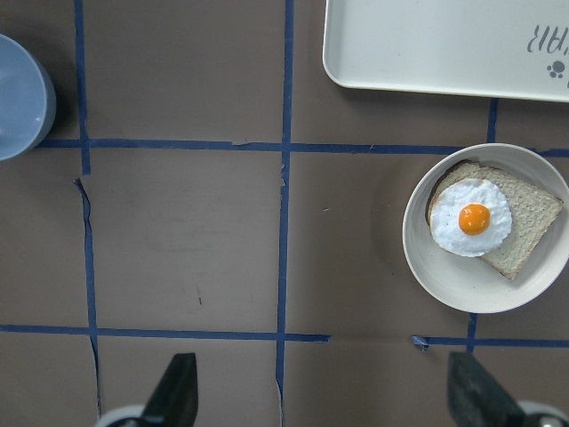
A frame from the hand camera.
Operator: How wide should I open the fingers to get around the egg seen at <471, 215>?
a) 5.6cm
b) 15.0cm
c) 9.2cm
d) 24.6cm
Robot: c
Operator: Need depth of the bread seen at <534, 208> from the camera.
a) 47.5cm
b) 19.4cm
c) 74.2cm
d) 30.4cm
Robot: a
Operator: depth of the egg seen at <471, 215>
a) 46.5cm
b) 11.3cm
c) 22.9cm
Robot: a
